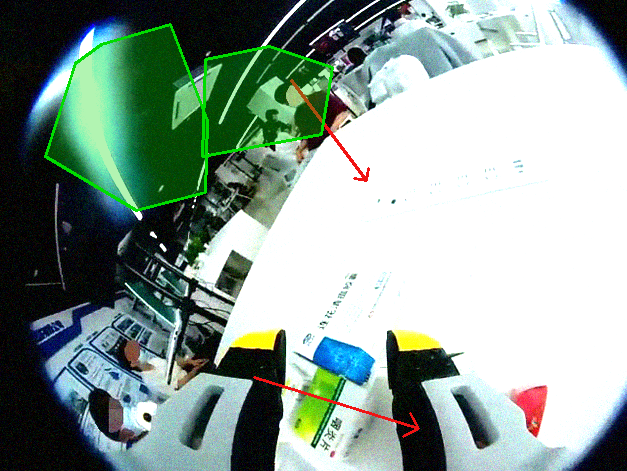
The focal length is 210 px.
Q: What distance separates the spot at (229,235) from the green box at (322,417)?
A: 200.3 centimeters
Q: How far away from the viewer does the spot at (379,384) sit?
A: 16.5 centimeters
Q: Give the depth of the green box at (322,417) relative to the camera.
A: 15.9 centimeters
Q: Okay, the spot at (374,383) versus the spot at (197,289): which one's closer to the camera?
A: the spot at (374,383)
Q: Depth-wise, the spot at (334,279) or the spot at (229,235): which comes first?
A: the spot at (334,279)
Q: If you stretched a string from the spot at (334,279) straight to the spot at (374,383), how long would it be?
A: 18.6 centimeters
